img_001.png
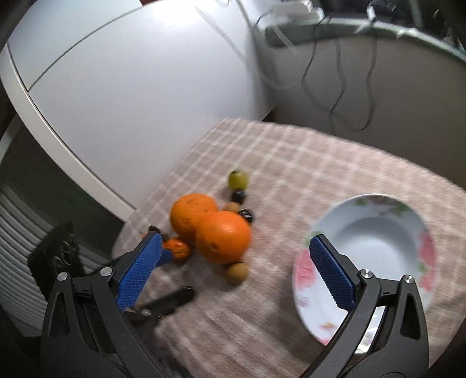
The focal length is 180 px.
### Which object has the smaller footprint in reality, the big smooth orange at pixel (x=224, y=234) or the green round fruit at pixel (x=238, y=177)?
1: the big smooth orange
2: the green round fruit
2

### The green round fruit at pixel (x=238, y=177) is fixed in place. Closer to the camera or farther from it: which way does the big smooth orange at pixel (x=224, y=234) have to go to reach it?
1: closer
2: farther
2

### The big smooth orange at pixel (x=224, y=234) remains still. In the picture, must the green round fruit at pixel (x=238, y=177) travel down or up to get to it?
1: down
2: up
1

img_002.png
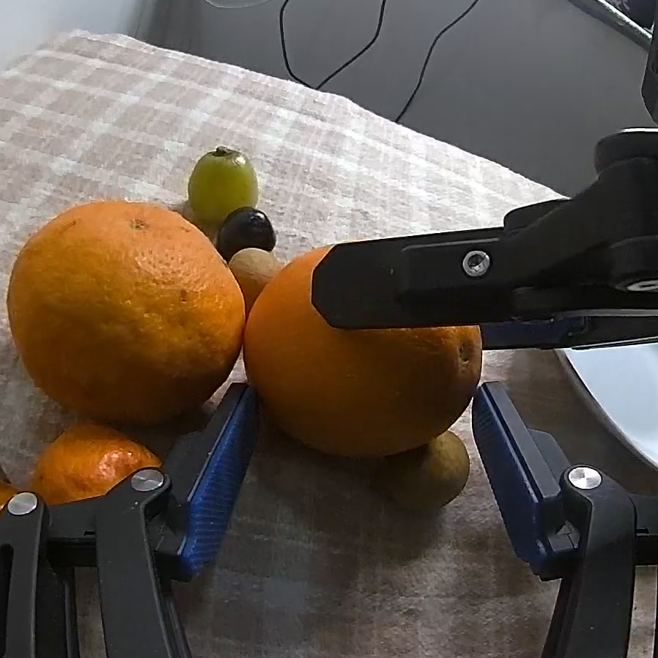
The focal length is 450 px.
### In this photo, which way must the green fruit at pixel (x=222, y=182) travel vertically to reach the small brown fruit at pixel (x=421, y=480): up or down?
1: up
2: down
2

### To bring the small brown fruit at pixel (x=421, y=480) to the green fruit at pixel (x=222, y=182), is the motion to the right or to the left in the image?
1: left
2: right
1

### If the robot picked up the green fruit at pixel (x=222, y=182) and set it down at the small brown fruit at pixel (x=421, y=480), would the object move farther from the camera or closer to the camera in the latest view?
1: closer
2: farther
1

